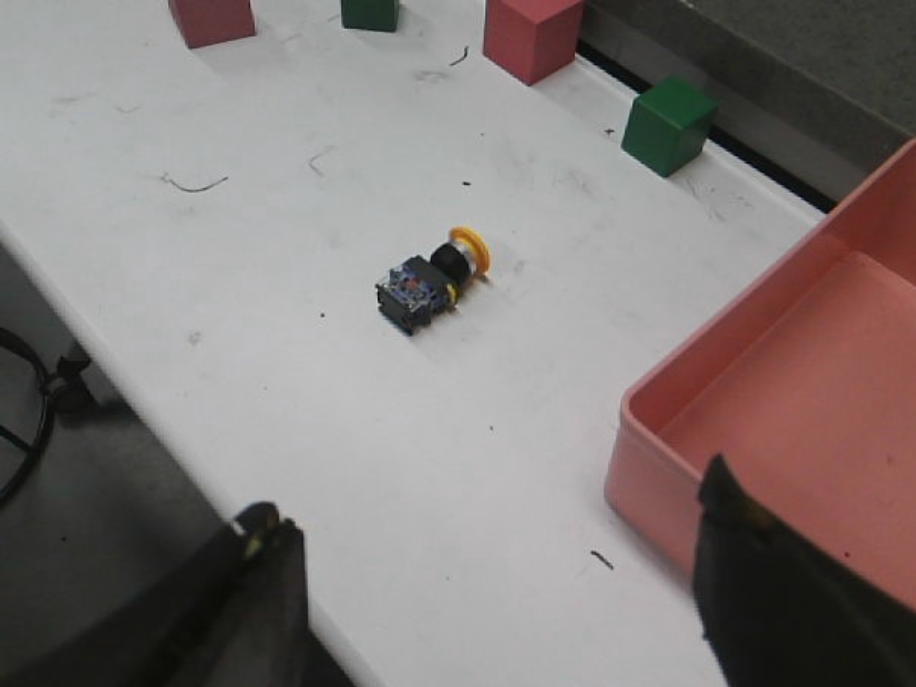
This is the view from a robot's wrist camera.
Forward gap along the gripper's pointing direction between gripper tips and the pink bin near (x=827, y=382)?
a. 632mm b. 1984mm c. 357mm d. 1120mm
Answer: c
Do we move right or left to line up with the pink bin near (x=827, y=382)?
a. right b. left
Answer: a
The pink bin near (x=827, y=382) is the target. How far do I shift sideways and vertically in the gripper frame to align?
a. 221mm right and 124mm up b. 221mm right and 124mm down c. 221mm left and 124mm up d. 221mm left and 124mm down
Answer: b
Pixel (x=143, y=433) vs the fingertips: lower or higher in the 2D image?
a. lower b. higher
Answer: b
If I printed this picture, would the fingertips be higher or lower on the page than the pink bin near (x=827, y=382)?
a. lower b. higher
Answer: a
